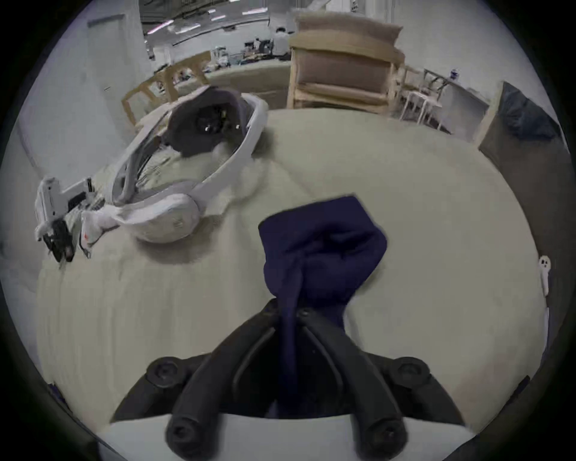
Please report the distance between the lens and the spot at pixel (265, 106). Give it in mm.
About 233 mm
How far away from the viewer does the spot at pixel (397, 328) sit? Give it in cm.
About 11.2 cm
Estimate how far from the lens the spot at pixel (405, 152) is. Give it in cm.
About 24.7 cm
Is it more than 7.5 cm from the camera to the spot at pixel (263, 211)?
Yep
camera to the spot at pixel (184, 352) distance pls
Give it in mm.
About 106 mm
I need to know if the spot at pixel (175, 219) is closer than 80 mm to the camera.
Nope
